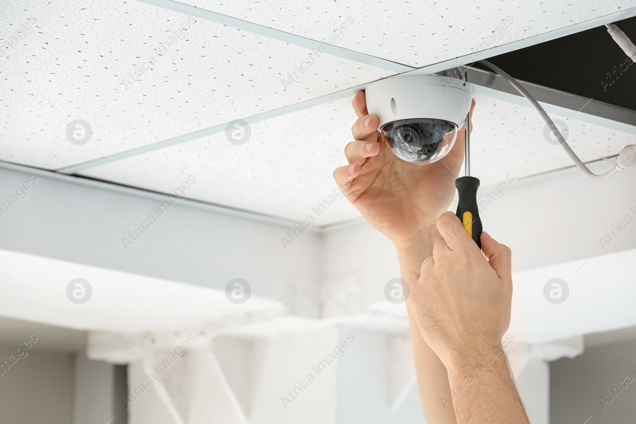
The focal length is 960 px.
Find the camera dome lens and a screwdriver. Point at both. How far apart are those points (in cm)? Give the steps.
Camera dome lens: at (419, 138), depth: about 108.9 cm
Screwdriver: at (469, 194), depth: about 109.3 cm
Gap in the image plane: about 8.5 cm
Depth gap = 109.3 - 108.9 = 0.4 cm
Distance = sqrt(gap in the image plane^2 + depth gap^2) = sqrt(8.5^2 + 0.4^2) = 8.5 cm
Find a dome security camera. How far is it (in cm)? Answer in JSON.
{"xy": [419, 113], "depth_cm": 107.4}
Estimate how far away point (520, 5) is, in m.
0.914
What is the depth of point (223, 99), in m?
1.134
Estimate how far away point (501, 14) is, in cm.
92.9
